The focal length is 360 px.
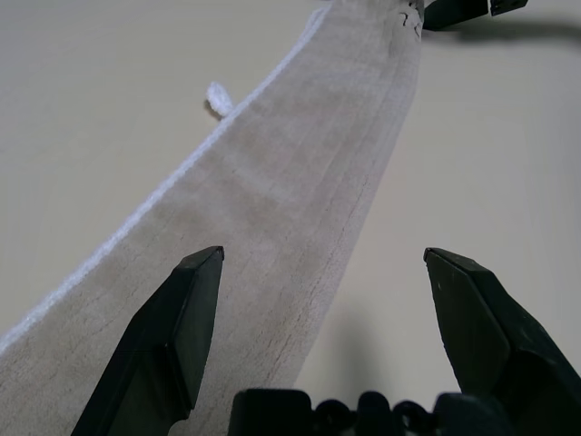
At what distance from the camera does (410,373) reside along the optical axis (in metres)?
0.161

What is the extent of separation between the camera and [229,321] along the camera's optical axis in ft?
0.552

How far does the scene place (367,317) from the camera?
0.580 feet

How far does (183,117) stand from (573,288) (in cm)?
26.6

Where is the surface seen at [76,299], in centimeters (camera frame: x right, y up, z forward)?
(-10.4, -3.8, 17.2)

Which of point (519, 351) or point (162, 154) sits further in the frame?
point (162, 154)

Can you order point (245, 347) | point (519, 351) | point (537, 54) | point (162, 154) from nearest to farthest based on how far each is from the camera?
point (519, 351)
point (245, 347)
point (162, 154)
point (537, 54)

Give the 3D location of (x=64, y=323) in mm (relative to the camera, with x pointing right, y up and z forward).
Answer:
(-105, -48, 164)

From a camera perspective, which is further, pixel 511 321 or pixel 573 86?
pixel 573 86

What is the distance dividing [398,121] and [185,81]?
17.3cm

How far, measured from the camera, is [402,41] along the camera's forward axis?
0.347m

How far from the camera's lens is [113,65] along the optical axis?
0.303 m

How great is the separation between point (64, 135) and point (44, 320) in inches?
5.52

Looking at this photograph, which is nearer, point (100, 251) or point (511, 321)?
point (511, 321)

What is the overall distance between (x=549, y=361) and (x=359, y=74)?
285mm

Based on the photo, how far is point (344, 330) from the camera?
172 millimetres

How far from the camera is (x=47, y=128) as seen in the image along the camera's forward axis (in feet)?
0.823

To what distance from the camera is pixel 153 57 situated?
1.022 feet

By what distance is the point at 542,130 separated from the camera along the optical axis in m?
0.274

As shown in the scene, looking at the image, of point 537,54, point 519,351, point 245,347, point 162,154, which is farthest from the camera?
point 537,54

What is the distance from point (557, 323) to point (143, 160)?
0.254m

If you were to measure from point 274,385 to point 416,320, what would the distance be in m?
0.076

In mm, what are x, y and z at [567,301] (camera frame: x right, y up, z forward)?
(146, -42, 187)
